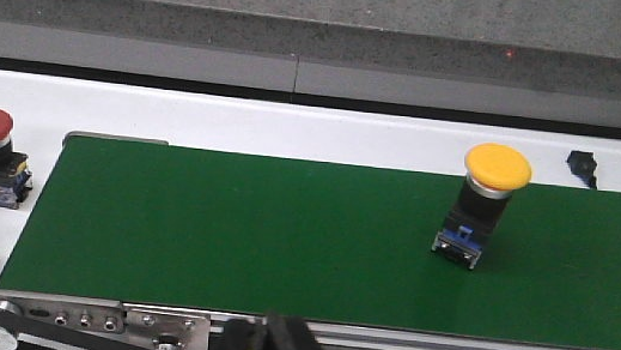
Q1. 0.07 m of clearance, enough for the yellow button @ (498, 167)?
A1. yes

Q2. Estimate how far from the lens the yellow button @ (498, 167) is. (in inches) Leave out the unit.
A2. 13.3

